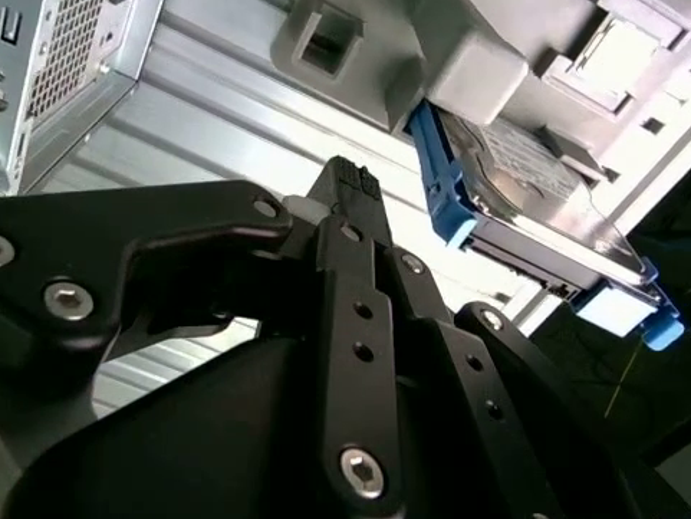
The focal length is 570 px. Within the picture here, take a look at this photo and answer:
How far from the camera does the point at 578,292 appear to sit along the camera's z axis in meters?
0.247

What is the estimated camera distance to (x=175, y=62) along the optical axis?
0.345m

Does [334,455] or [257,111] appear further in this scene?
[257,111]

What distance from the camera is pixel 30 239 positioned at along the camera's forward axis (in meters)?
0.075

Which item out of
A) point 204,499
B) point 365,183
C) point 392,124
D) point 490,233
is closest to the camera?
point 204,499

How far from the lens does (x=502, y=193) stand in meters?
0.240

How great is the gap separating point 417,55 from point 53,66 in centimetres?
20.1

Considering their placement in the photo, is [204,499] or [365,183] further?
[365,183]

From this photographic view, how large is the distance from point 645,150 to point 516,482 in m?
0.362

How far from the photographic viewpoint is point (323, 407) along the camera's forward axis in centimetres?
7.2

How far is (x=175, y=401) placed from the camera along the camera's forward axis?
71 mm

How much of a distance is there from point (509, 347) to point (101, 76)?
288 millimetres

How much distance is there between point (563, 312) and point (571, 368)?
20.9 centimetres

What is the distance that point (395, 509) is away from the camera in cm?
6.4

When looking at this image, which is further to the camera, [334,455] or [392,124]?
[392,124]

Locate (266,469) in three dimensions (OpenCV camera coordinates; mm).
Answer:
(-10, 25, 69)

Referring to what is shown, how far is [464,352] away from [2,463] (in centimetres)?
7.0

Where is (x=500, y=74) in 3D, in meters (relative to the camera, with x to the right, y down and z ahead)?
(0.055, -0.066, 0.203)

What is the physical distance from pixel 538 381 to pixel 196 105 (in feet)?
1.016

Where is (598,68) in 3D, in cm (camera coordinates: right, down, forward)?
(14.5, -11.0, 32.7)

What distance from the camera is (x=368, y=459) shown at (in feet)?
0.225

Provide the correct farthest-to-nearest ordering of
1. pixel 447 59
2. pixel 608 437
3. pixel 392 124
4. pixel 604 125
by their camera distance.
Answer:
pixel 604 125 → pixel 392 124 → pixel 447 59 → pixel 608 437

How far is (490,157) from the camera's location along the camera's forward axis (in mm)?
270
